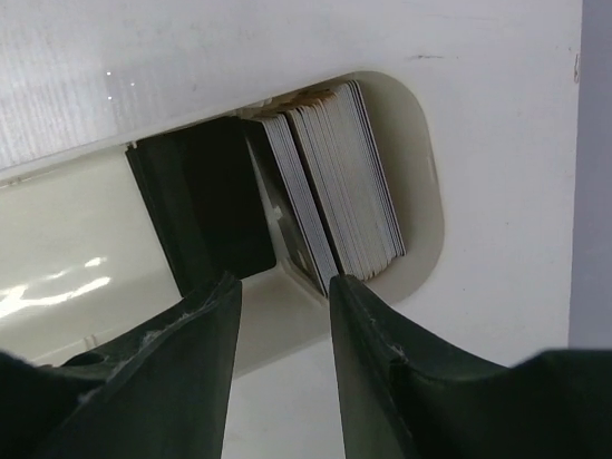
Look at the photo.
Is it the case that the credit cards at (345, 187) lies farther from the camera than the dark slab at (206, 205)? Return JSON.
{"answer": false}
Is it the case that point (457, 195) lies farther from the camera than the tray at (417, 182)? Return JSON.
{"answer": true}
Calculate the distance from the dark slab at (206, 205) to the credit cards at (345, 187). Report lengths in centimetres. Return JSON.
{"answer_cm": 7.6}
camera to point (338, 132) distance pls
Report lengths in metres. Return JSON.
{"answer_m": 0.187}
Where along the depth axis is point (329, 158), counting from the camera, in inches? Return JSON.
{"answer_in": 7.4}
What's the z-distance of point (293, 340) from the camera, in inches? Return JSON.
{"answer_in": 10.4}
